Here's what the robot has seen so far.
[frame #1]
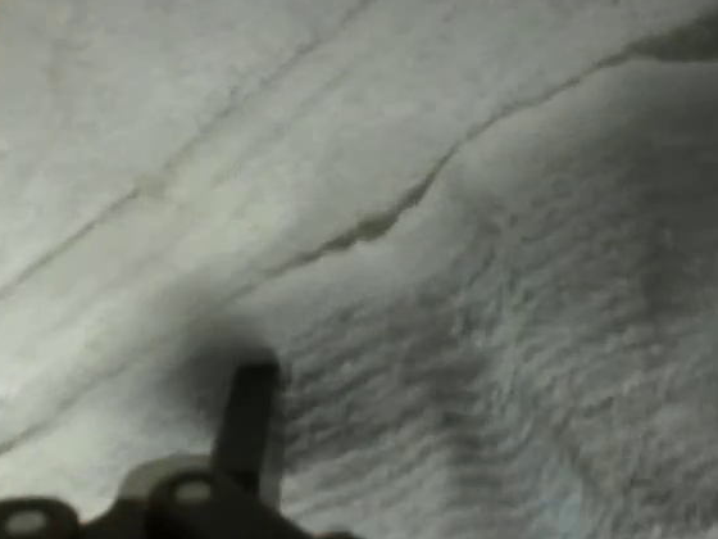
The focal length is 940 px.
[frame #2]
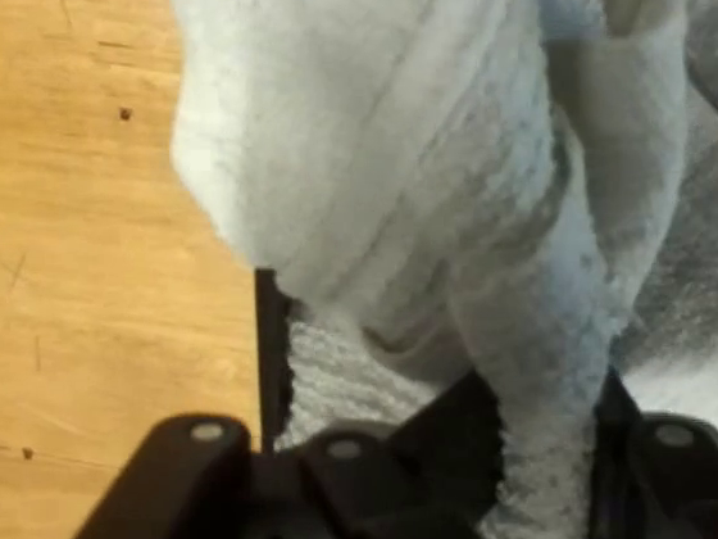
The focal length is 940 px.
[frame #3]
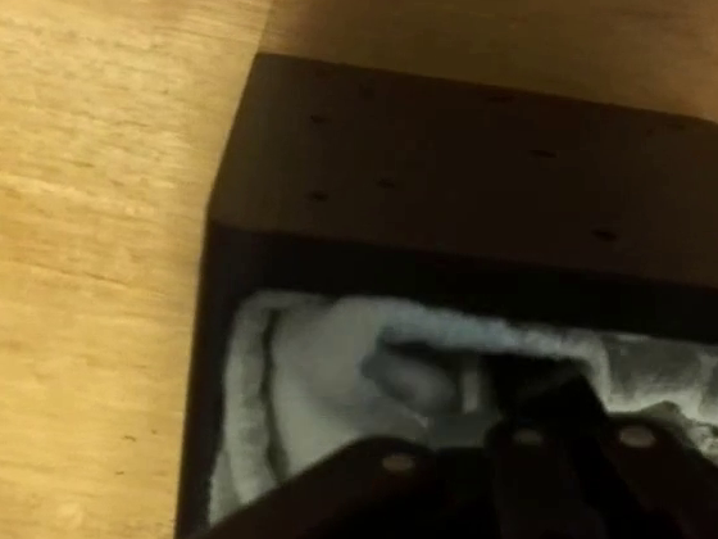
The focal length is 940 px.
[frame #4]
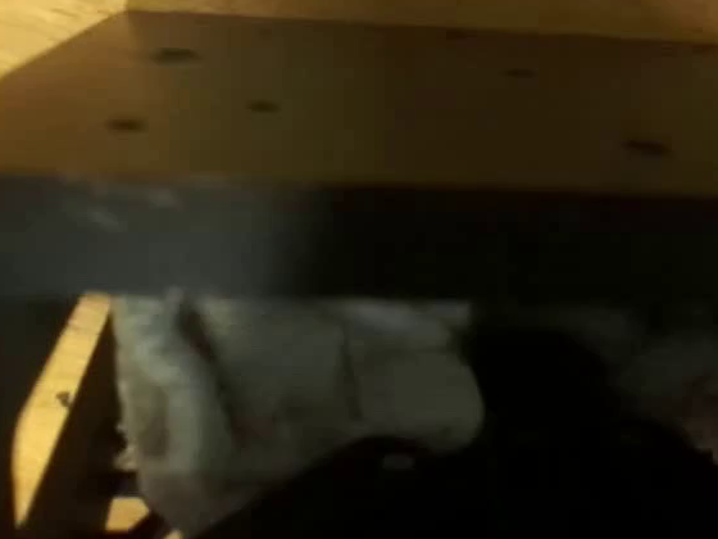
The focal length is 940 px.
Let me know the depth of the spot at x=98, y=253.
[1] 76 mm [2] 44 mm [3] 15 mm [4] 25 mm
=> 1
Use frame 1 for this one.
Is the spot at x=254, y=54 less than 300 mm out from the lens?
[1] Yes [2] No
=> 1
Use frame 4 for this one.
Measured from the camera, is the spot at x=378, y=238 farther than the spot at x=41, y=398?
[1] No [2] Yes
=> 1
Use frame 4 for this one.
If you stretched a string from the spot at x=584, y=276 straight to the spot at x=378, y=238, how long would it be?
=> 18 mm.
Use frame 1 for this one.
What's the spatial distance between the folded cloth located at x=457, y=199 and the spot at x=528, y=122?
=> 16 mm.
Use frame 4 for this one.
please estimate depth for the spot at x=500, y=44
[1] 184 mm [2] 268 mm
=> 1
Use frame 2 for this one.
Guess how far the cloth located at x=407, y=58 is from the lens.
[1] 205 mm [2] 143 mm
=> 2
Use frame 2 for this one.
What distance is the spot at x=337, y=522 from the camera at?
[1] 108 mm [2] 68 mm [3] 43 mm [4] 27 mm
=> 1
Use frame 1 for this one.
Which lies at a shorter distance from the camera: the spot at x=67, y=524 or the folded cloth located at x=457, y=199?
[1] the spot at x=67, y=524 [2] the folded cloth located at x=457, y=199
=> 1
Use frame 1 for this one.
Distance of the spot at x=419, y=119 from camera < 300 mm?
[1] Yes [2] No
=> 1
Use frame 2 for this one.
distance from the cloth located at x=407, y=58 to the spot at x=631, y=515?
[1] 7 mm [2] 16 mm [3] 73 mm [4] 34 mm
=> 3
